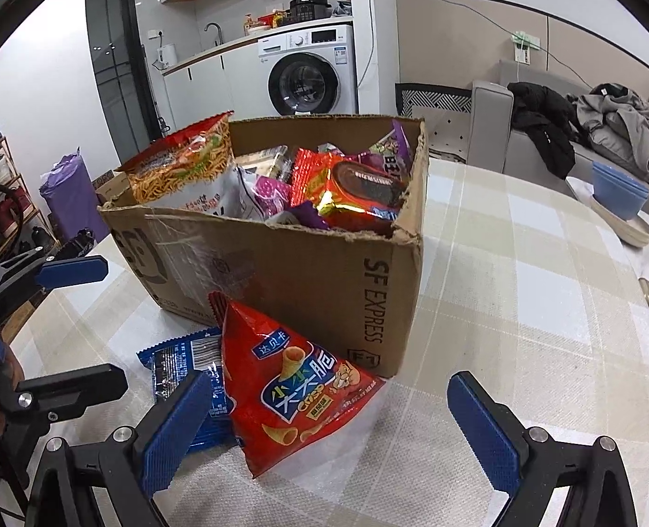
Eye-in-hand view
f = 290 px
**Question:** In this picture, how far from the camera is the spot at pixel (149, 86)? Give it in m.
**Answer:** 2.03 meters

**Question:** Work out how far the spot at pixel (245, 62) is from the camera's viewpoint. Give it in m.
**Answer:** 1.72 meters

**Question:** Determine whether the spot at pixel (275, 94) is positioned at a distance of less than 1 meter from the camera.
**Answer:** No

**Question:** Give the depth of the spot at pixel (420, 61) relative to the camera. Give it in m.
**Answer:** 1.68 meters

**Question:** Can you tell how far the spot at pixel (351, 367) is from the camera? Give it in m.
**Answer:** 0.13 meters

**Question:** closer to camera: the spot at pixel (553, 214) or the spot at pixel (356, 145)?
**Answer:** The spot at pixel (356, 145)

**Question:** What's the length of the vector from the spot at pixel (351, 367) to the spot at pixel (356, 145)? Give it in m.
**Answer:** 0.19 meters

